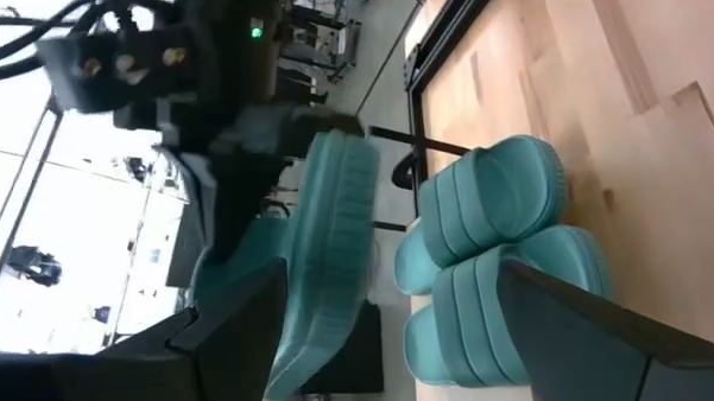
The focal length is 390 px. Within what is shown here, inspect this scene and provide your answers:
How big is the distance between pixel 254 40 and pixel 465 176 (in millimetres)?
216

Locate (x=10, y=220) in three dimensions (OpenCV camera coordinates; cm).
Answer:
(-203.5, 11.6, 224.0)

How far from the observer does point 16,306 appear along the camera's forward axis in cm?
336.3

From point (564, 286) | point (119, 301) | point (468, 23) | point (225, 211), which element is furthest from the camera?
point (119, 301)

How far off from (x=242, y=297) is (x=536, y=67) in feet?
1.411

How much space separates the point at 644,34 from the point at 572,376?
33.7cm

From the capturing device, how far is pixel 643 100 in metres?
0.295

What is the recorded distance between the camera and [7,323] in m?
3.296

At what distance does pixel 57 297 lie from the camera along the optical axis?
143.94 inches

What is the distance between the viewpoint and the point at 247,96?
206 millimetres

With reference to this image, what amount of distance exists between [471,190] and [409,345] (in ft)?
0.665

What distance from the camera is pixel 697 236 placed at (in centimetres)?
24.8

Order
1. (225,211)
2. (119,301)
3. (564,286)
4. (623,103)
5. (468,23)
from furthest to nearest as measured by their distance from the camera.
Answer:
1. (119,301)
2. (468,23)
3. (623,103)
4. (225,211)
5. (564,286)

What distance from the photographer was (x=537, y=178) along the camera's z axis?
0.946 feet

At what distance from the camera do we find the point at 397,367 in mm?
2417

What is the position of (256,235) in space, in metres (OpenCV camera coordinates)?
(-0.062, 0.022, 0.235)

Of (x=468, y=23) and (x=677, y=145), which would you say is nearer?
(x=677, y=145)

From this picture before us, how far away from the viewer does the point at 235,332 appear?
70 millimetres

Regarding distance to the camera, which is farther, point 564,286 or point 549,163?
point 549,163

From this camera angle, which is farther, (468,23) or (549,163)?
(468,23)

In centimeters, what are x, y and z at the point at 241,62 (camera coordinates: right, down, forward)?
(-6.0, -7.1, 20.0)

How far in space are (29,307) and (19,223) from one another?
5.576 ft

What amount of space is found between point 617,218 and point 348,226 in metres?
0.264
